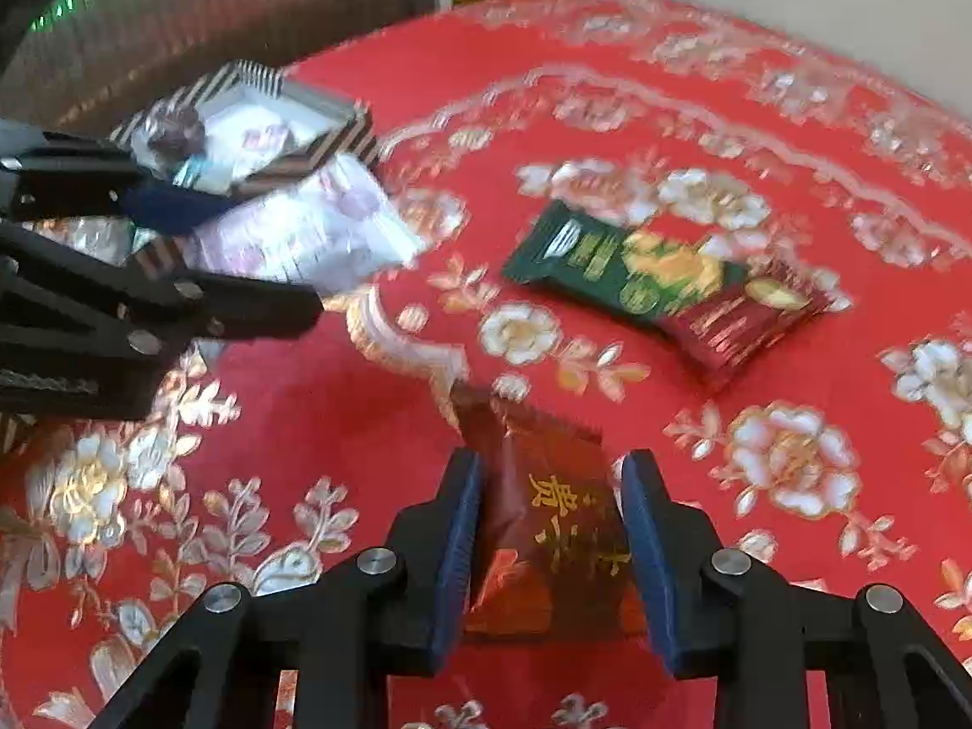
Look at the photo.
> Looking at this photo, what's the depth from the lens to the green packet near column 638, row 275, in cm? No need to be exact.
21
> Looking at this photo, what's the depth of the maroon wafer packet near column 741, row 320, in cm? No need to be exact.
19
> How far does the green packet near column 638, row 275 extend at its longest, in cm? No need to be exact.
8
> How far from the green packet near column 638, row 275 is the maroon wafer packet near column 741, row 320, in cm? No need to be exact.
5
